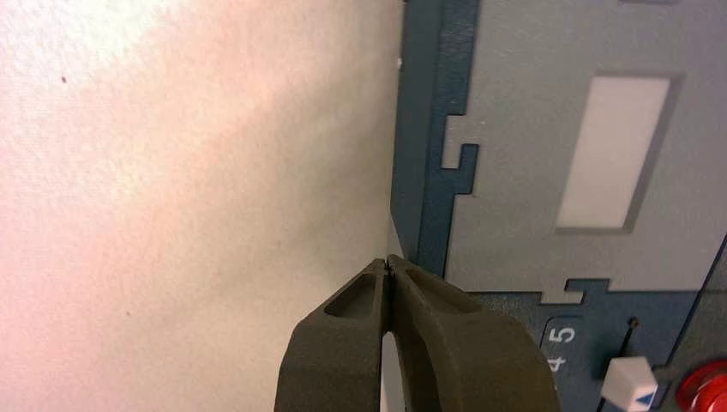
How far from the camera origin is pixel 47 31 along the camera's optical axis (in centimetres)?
17.0

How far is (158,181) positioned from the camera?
0.658 feet

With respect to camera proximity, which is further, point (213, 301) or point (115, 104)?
point (213, 301)

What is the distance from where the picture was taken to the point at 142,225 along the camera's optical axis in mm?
210

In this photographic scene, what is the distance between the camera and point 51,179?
0.197 m

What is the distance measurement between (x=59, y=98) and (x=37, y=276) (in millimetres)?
112

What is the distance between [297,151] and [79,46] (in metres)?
0.112

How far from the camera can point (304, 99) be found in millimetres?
188

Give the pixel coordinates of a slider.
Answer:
(630, 383)

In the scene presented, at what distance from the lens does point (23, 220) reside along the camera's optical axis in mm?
205

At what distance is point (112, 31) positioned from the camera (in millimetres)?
172

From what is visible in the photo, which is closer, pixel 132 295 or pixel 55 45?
pixel 55 45

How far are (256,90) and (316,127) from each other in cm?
3.5

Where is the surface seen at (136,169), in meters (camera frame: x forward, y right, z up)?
(0.198, -0.121, 0.020)

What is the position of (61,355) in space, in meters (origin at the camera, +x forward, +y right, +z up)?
(0.243, -0.199, -0.099)

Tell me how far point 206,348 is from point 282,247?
0.095 meters

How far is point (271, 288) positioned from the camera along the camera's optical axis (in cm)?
23.1
